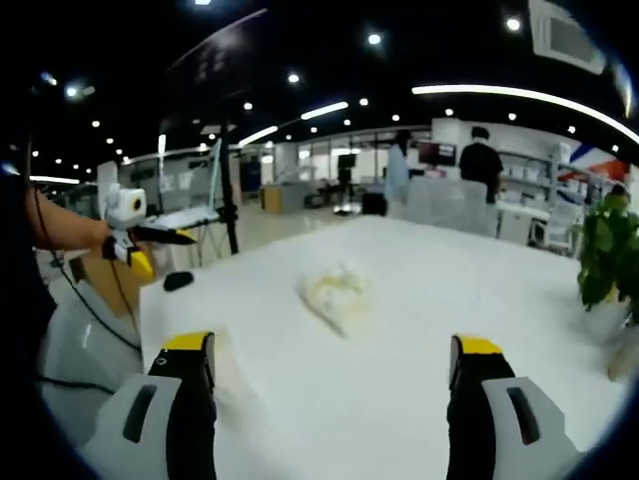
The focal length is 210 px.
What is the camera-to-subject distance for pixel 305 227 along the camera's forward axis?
13.596 ft

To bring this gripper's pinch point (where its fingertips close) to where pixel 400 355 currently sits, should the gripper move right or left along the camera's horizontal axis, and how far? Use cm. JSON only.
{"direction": "right", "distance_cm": 9.6}

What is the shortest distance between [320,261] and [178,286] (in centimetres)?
42.6

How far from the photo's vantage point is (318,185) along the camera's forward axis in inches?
226.43

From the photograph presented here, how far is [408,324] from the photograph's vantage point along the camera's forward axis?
0.348 meters

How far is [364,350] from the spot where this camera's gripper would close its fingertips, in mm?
207

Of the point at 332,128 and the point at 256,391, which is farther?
the point at 332,128

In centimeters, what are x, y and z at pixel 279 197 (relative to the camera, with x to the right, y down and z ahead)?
(-131.5, -117.5, 526.2)

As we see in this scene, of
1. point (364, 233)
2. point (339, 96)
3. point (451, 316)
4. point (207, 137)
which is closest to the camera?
point (451, 316)

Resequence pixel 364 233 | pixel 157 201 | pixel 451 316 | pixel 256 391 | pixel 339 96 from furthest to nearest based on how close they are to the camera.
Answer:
pixel 157 201 > pixel 339 96 > pixel 364 233 > pixel 451 316 > pixel 256 391

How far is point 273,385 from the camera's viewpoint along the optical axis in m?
0.231

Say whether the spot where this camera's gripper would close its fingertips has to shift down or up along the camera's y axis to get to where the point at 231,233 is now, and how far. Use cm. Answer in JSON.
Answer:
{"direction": "up", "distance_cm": 9.5}

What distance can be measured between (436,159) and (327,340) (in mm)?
3087

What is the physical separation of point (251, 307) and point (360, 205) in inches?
197.98

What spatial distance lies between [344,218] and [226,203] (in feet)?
14.391

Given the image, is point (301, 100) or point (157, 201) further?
point (157, 201)

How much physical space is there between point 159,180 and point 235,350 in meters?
6.400

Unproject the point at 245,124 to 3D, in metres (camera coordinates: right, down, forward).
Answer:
(-2.376, -3.313, 4.909)

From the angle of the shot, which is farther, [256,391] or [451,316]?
[451,316]

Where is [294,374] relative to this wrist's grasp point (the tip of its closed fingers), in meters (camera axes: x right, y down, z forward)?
(-0.062, 0.128, 0.125)

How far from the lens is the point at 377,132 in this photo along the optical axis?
5231mm

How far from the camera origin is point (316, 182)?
5.696 meters

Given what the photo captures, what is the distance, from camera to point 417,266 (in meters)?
0.578

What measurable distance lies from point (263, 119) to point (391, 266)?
569.9 centimetres

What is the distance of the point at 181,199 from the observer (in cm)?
477.6

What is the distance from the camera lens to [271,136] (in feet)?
17.908

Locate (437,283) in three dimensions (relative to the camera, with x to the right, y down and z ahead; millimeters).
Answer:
(270, 101, 478)
